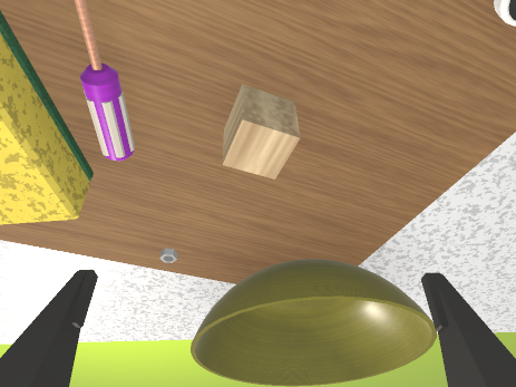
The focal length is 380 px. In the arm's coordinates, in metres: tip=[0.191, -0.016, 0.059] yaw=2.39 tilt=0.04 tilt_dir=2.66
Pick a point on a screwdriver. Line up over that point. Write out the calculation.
Screwdriver: at (101, 84)
Where the gripper would land: (255, 165)
Error right in the picture ≈ -0.056 m
Error up in the picture ≈ 0.032 m
Picture right, in the arm's axes = (cos(yaw), sin(yaw)) = (cos(2.39), sin(2.39)) = (-0.731, 0.683)
Picture up, in the arm's axes = (-sin(yaw), cos(yaw)) = (-0.683, -0.731)
Move = error right × picture right + error up × picture up = -0.056 × (-0.731, 0.683) + 0.032 × (-0.683, -0.731) = (0.019, -0.062) m
Target = tip + move = (0.191, -0.016) + (0.019, -0.062) = (0.210, -0.078) m
Distance to move = √(0.019² + (-0.062)²) = 0.065 m
Already lined up (within 0.02 m)? 0.065 ≥ 0.02, so no
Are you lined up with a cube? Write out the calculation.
Cube: at (260, 133)
Where the gripper would land: (255, 165)
Error right in the picture ≈ 0.002 m
Error up in the picture ≈ 0.017 m
Picture right, in the arm's axes = (cos(yaw), sin(yaw)) = (cos(2.39), sin(2.39)) = (-0.731, 0.683)
Picture up, in the arm's axes = (-sin(yaw), cos(yaw)) = (-0.683, -0.731)
Move = error right × picture right + error up × picture up = 0.002 × (-0.731, 0.683) + 0.017 × (-0.683, -0.731) = (-0.013, -0.011) m
Target = tip + move = (0.191, -0.016) + (-0.013, -0.011) = (0.178, -0.027) m
Distance to move = √((-0.013)² + (-0.011)²) = 0.017 m
Lined up (within 0.02 m)? 0.017 < 0.02, so yes
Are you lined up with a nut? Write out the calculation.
Nut: at (168, 255)
Where the gripper would land: (255, 165)
Error right in the picture ≈ -0.056 m
Error up in the picture ≈ -0.094 m
Picture right, in the arm's axes = (cos(yaw), sin(yaw)) = (cos(2.39), sin(2.39)) = (-0.731, 0.683)
Picture up, in the arm's axes = (-sin(yaw), cos(yaw)) = (-0.683, -0.731)
Move = error right × picture right + error up × picture up = -0.056 × (-0.731, 0.683) + (-0.094) × (-0.683, -0.731) = (0.105, 0.030) m
Target = tip + move = (0.191, -0.016) + (0.105, 0.030) = (0.296, 0.014) m
Distance to move = √(0.105² + 0.030²) = 0.109 m
Lined up (within 0.02 m)? 0.109 ≥ 0.02, so no
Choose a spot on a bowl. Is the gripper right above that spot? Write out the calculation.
Bowl: at (311, 326)
Where the gripper would land: (255, 165)
Error right in the picture ≈ 0.047 m
Error up in the picture ≈ -0.197 m
Picture right, in the arm's axes = (cos(yaw), sin(yaw)) = (cos(2.39), sin(2.39)) = (-0.731, 0.683)
Picture up, in the arm's axes = (-sin(yaw), cos(yaw)) = (-0.683, -0.731)
Move = error right × picture right + error up × picture up = 0.047 × (-0.731, 0.683) + (-0.197) × (-0.683, -0.731) = (0.100, 0.176) m
Target = tip + move = (0.191, -0.016) + (0.100, 0.176) = (0.291, 0.160) m
Distance to move = √(0.100² + 0.176²) = 0.202 m
Lined up (within 0.02 m)? 0.202 ≥ 0.02, so no
